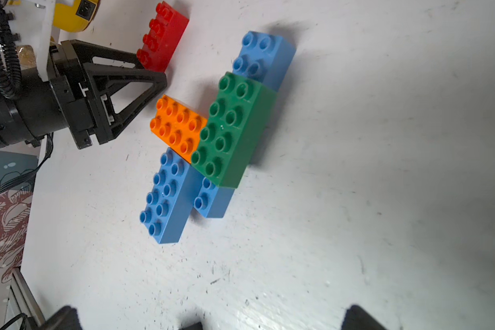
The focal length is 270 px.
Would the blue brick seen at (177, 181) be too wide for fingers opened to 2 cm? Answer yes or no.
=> Yes
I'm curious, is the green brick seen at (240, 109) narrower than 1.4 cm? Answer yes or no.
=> No
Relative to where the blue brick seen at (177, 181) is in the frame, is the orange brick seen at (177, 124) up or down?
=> up
